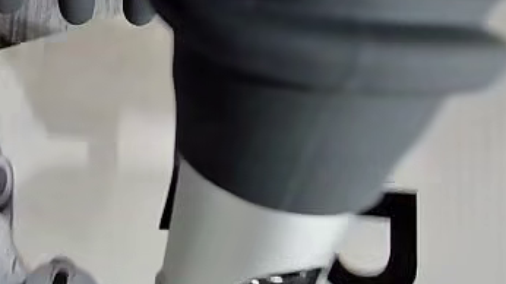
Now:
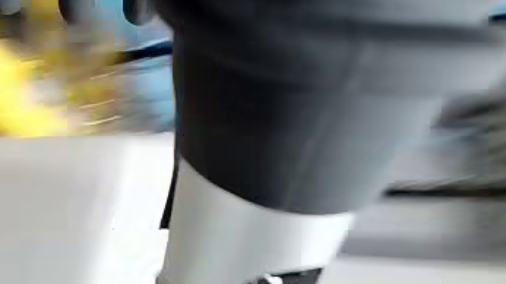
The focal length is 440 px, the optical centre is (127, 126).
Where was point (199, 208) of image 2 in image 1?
on the gripper
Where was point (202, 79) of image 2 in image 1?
on the gripper
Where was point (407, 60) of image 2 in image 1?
on the gripper
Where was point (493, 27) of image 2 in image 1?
on the gripper
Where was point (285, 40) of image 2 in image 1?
on the gripper
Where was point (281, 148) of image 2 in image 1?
on the gripper
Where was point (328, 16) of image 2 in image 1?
on the gripper
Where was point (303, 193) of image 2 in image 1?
on the gripper
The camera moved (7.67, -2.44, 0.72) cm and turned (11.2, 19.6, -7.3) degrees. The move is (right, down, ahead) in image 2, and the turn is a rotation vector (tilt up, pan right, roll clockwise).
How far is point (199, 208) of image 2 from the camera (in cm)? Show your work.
In image 1: it moves with the camera, so can't triangulate
Depth ≈ 8.6 cm
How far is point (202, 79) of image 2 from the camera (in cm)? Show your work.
In image 1: it moves with the camera, so can't triangulate
Depth ≈ 7.1 cm
